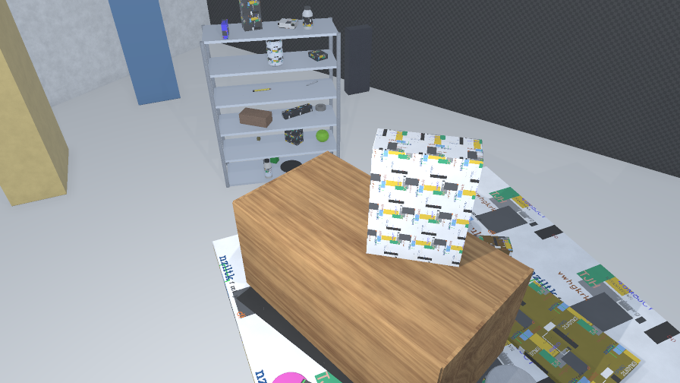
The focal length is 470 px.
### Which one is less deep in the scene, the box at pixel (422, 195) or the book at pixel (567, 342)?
the box

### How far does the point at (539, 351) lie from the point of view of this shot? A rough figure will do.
about 92 centimeters

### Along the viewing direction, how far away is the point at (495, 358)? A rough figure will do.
about 92 centimeters

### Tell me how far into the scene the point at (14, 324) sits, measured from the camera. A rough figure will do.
about 204 centimeters

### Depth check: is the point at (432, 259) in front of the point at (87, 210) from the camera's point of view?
yes

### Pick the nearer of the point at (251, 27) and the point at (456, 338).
the point at (456, 338)

